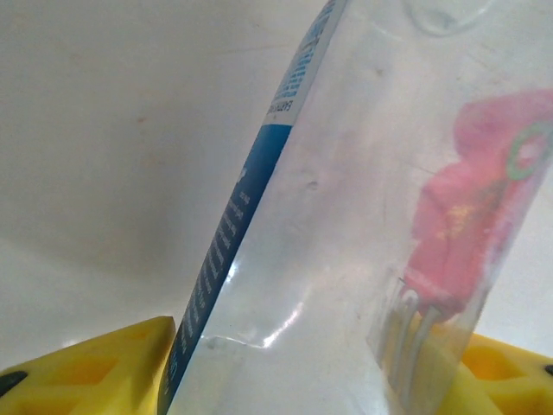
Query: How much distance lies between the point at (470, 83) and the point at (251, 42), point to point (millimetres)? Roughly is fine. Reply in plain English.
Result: Taking depth into account, the point at (470, 83) and the point at (251, 42) are 91 millimeters apart.
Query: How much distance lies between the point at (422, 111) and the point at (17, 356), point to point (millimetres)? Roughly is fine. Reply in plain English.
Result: Taking depth into account, the point at (422, 111) and the point at (17, 356) are 157 millimeters apart.
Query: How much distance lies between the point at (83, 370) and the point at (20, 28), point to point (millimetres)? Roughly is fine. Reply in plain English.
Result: Taking depth into account, the point at (83, 370) and the point at (20, 28) are 84 millimeters apart.
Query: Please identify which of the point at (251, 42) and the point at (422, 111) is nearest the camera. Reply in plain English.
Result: Between the point at (251, 42) and the point at (422, 111), the one that comes first in depth is the point at (251, 42).
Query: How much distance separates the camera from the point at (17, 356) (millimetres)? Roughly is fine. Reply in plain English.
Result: The picture puts the point at (17, 356) at a depth of 99 millimeters.
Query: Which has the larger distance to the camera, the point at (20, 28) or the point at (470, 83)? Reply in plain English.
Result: Seen from the camera, of the point at (20, 28) and the point at (470, 83) the further one is the point at (470, 83).
